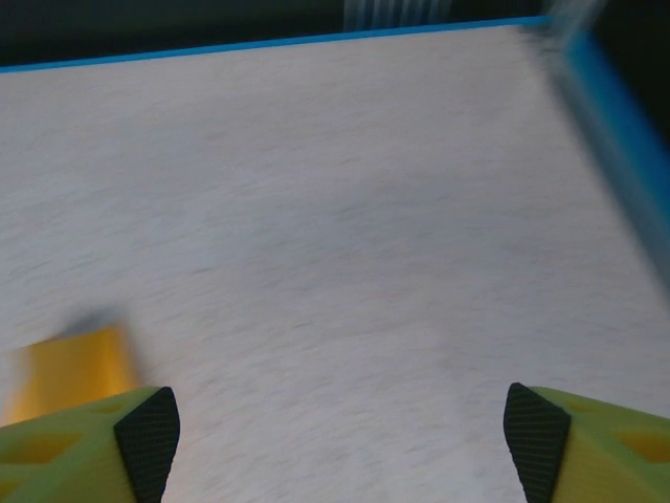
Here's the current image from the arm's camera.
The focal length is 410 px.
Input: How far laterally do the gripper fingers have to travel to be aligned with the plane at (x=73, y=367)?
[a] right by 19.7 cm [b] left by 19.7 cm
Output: [b] left by 19.7 cm
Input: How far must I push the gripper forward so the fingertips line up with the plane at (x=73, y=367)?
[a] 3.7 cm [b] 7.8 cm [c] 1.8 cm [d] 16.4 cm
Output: [d] 16.4 cm
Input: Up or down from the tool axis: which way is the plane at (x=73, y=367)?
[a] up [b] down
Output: [b] down
